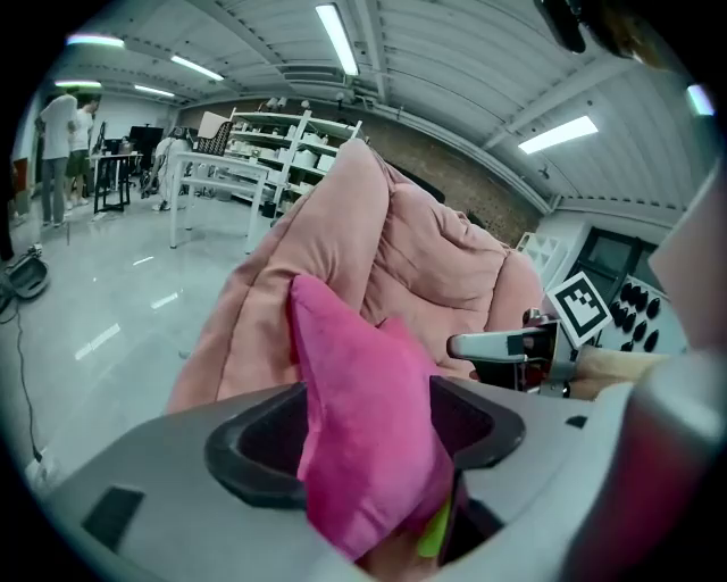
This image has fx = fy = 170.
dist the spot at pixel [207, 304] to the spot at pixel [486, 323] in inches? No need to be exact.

51 in

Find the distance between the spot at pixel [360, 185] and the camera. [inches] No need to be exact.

9 in

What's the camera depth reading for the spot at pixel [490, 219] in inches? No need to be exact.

106 in

